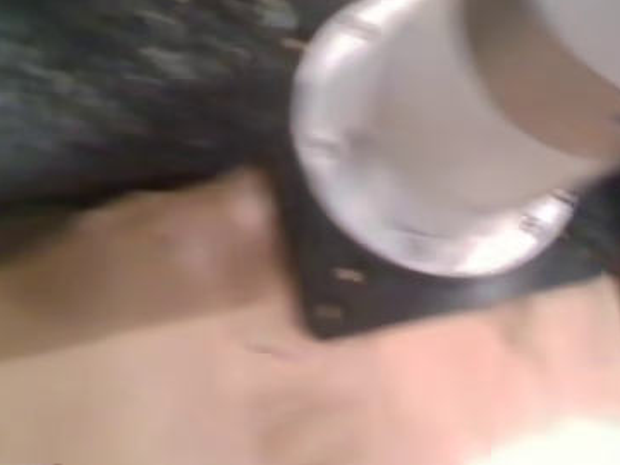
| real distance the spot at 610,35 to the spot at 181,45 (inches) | 4.8 |
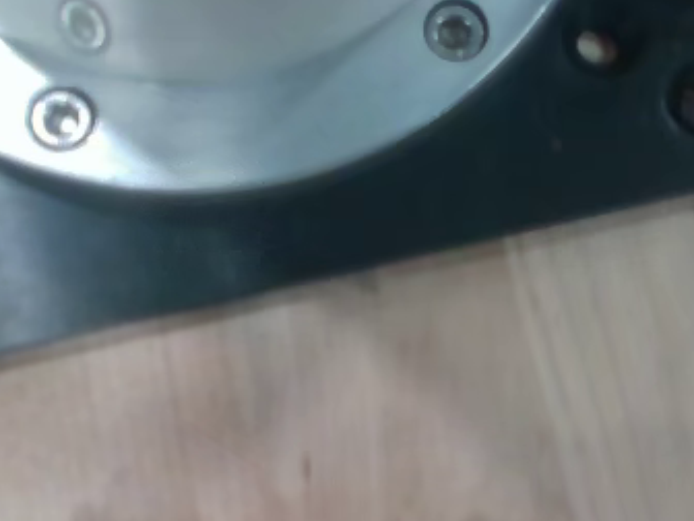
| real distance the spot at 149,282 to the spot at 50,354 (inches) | 0.7 |
